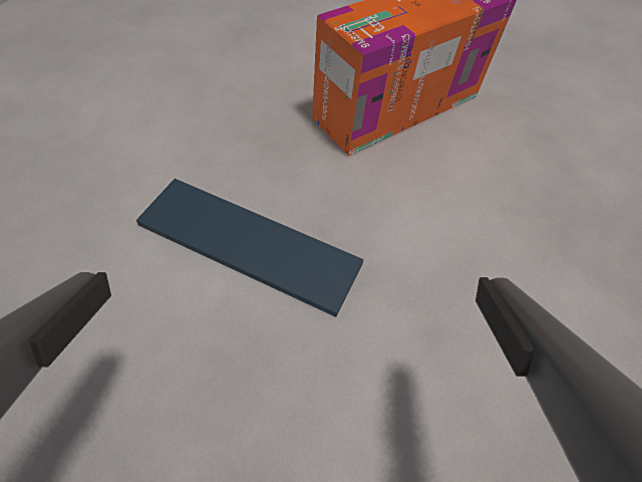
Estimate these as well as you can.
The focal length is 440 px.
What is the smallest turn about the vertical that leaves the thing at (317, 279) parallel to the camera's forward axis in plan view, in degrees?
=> 69°.
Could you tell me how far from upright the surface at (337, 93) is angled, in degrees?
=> 0°.
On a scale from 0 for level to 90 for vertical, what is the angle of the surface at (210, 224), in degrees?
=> 0°.
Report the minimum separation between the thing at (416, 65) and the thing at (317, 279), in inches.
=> 2 inches.
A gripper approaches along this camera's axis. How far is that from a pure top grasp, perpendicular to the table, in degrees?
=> 34°.
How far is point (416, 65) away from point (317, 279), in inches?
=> 4 inches.
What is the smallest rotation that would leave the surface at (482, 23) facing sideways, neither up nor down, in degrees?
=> 0°.
